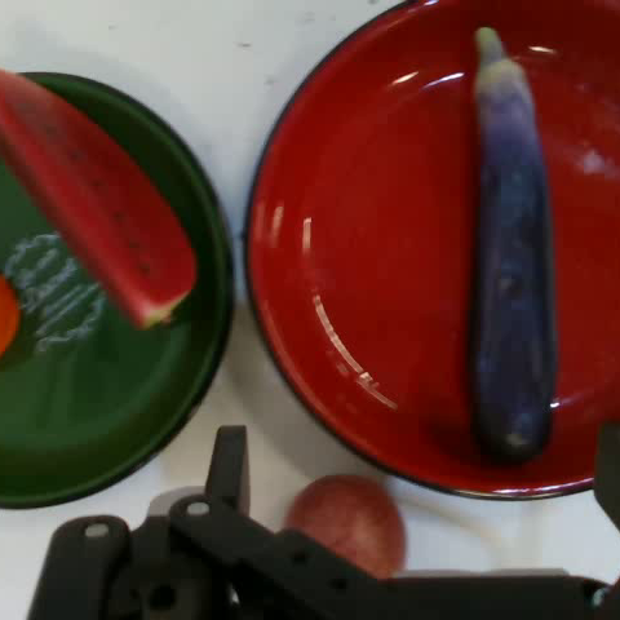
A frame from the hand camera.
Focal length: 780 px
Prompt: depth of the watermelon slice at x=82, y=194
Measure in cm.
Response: Approximately 34.5 cm.

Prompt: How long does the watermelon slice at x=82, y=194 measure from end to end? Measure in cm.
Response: Approximately 13.4 cm.

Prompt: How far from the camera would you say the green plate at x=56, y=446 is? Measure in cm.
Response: Approximately 41.6 cm.

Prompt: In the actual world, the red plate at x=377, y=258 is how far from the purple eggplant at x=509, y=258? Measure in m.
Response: Approximately 0.067 m.

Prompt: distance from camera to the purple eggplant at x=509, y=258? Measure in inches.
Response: Approximately 14.5 in.

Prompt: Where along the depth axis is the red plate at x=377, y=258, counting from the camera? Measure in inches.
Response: Approximately 15.9 in.

